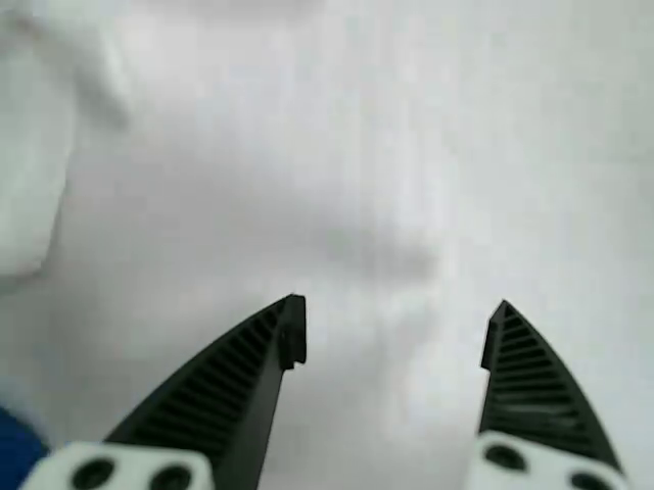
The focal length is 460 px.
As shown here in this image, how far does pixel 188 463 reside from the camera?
7.3 cm

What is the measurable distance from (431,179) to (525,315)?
0.053 m

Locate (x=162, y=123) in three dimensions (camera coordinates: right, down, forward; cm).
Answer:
(-4.6, -3.4, 12.9)

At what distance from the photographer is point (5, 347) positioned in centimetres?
15.9

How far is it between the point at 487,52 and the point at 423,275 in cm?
6.3

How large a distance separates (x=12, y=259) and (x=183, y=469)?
0.111m

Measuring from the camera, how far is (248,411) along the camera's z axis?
89mm

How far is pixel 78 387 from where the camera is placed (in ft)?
0.534

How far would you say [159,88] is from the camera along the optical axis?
126 mm

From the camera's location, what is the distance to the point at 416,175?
13.0cm

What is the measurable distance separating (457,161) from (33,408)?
0.169 m

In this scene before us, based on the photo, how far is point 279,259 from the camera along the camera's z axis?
14.1cm

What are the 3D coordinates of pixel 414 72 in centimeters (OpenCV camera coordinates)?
(2.3, -4.5, 12.0)

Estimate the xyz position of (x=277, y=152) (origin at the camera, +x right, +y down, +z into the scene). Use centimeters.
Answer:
(-1.4, -2.6, 13.0)

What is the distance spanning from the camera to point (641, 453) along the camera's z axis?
6.19 inches

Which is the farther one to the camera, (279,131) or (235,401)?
(279,131)

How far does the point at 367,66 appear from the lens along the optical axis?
12.1cm

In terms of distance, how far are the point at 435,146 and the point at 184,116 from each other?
70 millimetres

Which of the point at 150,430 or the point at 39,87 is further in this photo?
the point at 39,87

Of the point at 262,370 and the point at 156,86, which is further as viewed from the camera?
the point at 156,86

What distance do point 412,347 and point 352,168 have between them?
0.200ft
